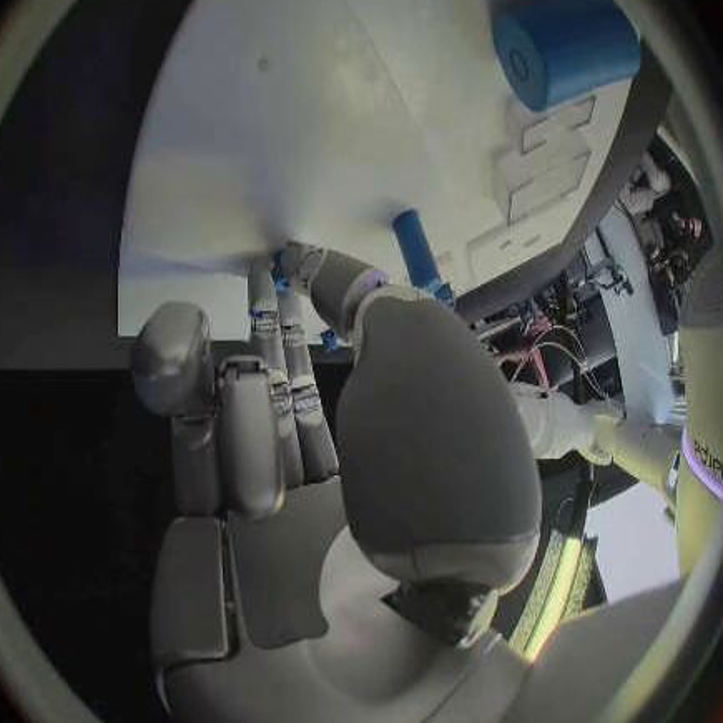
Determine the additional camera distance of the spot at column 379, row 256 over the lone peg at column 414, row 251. Around 5.0 cm, I think.
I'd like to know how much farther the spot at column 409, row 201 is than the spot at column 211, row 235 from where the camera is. Roughly 3.3 cm.
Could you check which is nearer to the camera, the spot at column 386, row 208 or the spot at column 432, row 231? Going with the spot at column 386, row 208.
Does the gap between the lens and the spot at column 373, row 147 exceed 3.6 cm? yes
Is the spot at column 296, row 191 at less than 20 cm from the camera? yes
